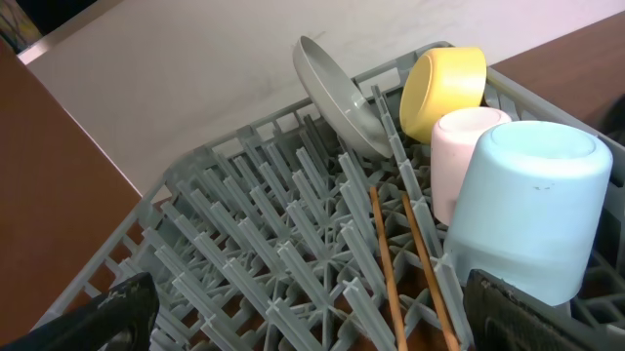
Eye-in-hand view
the move, not forward, that aims the claw at the wooden chopstick at 392,288 (cm)? Format: JSON Count right and down as positive.
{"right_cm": 6.5, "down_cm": 12.2}
the move, not forward, that aims the claw at the yellow bowl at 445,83 (cm)? Format: JSON Positive means right and down.
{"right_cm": 13.2, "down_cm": -1.7}
